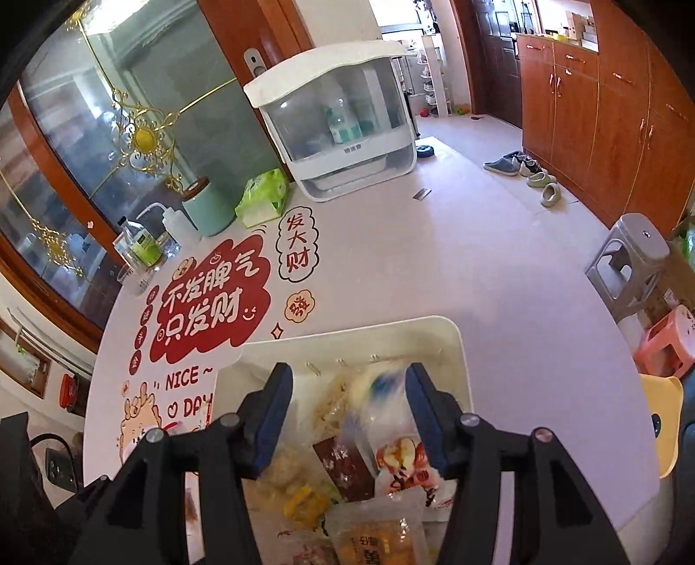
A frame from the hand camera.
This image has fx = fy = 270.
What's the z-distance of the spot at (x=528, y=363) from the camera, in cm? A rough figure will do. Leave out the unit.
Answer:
24
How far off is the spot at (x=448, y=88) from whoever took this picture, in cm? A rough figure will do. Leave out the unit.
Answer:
213
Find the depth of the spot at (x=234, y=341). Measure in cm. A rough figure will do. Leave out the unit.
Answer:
39
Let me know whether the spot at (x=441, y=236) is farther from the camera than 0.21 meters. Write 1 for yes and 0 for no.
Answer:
1
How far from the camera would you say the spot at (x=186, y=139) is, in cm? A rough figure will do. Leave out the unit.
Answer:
50
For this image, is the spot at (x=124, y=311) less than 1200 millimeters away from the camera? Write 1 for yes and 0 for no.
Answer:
1
